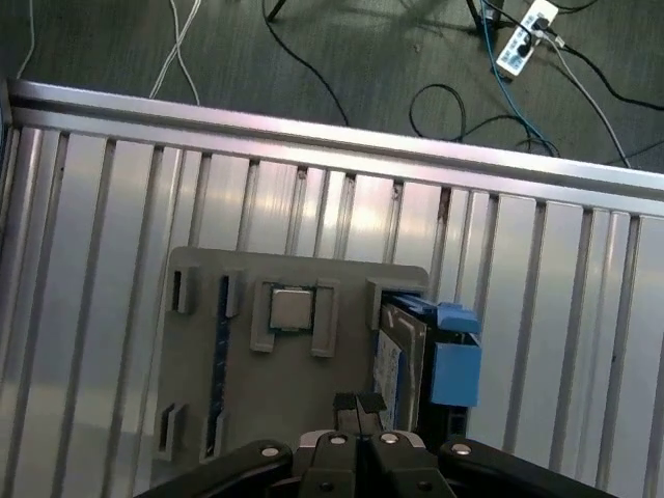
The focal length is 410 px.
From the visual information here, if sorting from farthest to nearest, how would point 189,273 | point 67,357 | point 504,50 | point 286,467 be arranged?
point 504,50 > point 67,357 > point 189,273 > point 286,467

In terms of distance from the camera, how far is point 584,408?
1.100 feet

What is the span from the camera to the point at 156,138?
0.337 metres

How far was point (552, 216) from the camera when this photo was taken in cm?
33.9

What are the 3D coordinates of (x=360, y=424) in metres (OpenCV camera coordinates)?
(0.010, 0.056, 0.134)

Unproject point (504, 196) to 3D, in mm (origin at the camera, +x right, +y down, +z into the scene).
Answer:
(145, -47, 339)

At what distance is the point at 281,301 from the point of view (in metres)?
0.315

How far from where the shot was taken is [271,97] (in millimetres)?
1181

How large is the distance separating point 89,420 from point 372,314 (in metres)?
0.247

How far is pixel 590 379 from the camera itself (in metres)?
0.336

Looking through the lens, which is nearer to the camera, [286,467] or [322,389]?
[286,467]

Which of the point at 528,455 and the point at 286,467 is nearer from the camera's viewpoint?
the point at 286,467

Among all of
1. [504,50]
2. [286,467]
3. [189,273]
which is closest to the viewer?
[286,467]

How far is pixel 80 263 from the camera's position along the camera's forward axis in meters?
0.335

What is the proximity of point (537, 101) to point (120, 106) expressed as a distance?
3.938ft

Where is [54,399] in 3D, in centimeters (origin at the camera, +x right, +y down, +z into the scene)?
(-22.4, 11.9, 33.2)

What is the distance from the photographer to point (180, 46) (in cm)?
118.4

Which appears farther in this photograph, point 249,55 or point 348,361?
point 249,55

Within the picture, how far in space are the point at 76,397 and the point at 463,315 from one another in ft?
1.063

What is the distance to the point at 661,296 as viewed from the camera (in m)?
0.338

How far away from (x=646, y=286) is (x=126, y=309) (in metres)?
0.430

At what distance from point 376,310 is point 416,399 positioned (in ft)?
0.374

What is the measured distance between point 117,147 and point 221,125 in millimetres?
88
